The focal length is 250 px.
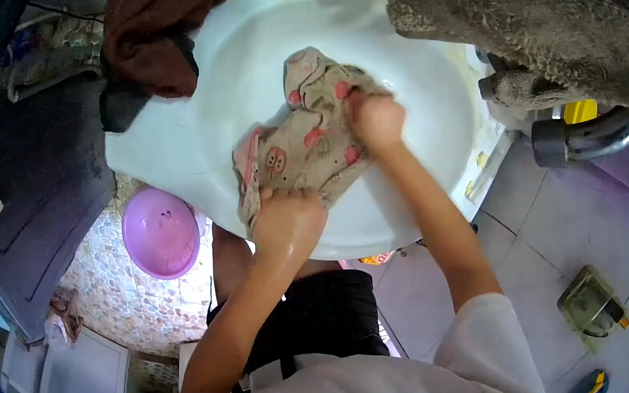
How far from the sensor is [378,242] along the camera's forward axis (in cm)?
37.5

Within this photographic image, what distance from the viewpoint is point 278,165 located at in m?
0.298

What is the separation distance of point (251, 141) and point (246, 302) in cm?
18.2

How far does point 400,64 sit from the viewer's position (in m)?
0.327

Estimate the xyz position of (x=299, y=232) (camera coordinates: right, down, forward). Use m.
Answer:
(-0.017, 0.041, 0.276)

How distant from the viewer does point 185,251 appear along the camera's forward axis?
0.884 meters

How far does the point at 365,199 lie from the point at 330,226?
0.223 feet

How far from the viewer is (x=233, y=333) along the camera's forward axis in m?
0.248

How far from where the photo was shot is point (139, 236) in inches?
30.24

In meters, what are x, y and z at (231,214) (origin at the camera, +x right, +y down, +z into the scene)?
(-0.095, 0.020, 0.273)

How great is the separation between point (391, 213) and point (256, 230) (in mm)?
208

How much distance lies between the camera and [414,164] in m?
0.310

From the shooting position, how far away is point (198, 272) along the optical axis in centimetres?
118.8

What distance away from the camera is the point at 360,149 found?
1.229 ft

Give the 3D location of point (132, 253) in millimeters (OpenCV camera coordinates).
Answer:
(-706, 218, 742)
